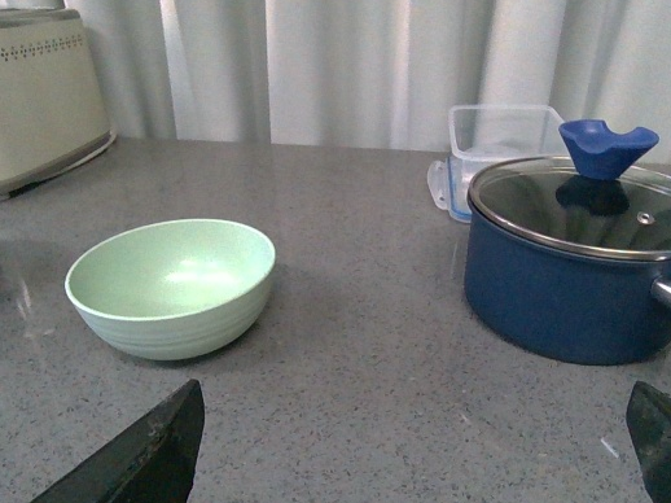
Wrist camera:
- closer to camera: the surface at [378, 125] or the surface at [69, 447]?
- The surface at [69, 447]
- In the actual world, the surface at [602, 416] is how far from the surface at [323, 250]?
- About 0.280 m
- Find the depth of the surface at [602, 416].
- About 0.297 m
